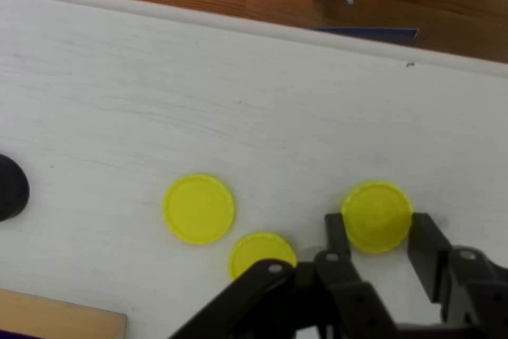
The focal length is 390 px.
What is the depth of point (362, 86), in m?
0.164
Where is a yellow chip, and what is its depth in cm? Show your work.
Location: (376, 211)
Edge pixels: (368, 181), (388, 251)
Span in the image = sqrt((388 - 368)^2 + (251 - 181)^2) = 73 px
Physical span ≈ 3.3 cm
Distance from the camera = focal length * physical span / span in the image = 390 * 3.3 / 73 = 17.6 cm
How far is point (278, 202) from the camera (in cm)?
17.4
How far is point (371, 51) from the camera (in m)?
0.162
